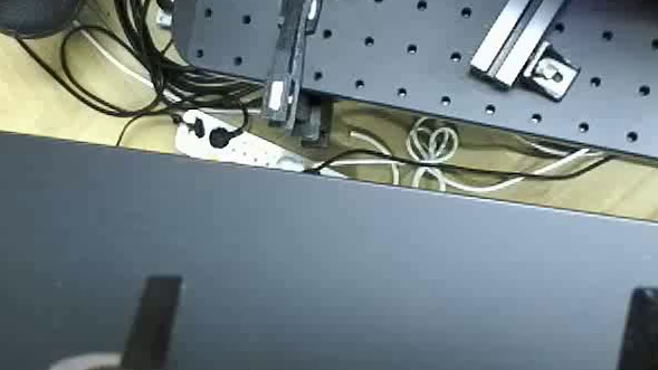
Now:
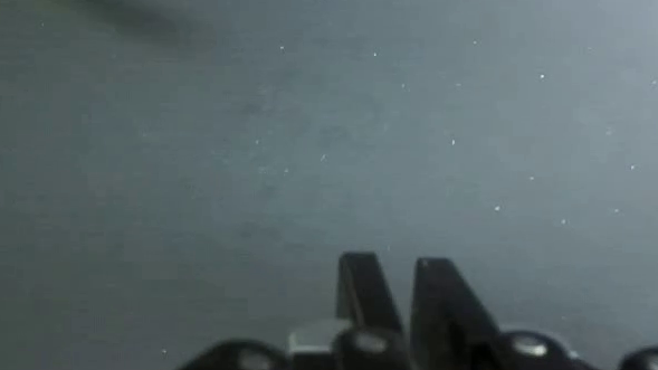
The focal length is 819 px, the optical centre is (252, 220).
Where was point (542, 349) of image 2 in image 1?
on the gripper
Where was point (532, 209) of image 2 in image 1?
out of view
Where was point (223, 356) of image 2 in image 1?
on the gripper
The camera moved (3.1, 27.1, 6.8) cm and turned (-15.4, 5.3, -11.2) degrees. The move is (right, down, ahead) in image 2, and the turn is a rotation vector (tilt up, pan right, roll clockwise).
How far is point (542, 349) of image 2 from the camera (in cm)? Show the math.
Same point in image 1: it moves with the camera, so can't triangulate
Depth by eye ≈ 12.9 cm
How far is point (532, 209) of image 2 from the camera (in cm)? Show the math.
Same point in image 1: out of view, so can't triangulate
Depth by eye ≈ 57.2 cm
